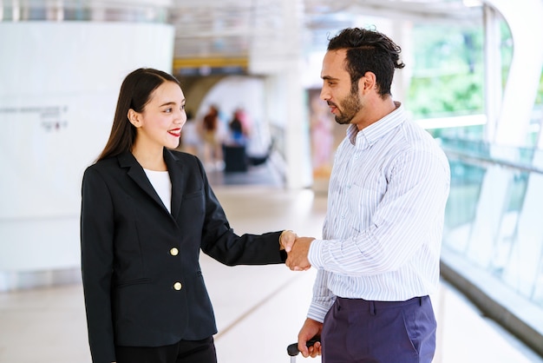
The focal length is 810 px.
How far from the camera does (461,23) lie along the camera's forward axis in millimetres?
15258

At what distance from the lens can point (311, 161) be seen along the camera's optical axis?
17.3 meters

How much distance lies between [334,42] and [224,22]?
15.9 m

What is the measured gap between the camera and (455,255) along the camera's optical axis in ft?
28.4

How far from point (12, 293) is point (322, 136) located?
33.9ft

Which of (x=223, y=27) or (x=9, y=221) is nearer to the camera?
(x=9, y=221)

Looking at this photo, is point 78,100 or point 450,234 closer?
point 78,100

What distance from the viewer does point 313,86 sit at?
60.0 feet

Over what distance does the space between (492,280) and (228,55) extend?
2525 centimetres

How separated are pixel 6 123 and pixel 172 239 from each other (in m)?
5.44

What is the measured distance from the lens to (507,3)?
8.07 metres

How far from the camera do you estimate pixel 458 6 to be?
1290cm

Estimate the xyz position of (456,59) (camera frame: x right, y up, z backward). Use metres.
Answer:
(4.51, 2.97, -19.75)

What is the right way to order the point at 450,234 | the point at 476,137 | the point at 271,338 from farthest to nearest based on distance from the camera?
1. the point at 476,137
2. the point at 450,234
3. the point at 271,338

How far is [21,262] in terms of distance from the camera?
7.80 meters

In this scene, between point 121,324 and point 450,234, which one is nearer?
point 121,324

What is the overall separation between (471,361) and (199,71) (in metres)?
27.5

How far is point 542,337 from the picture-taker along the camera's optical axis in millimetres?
5375

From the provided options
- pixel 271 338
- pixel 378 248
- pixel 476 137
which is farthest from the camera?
pixel 476 137

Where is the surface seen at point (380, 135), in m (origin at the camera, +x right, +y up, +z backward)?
(0.34, 0.15, -2.54)

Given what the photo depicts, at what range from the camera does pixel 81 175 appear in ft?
24.0

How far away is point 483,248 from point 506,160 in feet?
4.01

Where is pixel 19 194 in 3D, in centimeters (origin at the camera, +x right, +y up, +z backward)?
(-238, -12, -766)
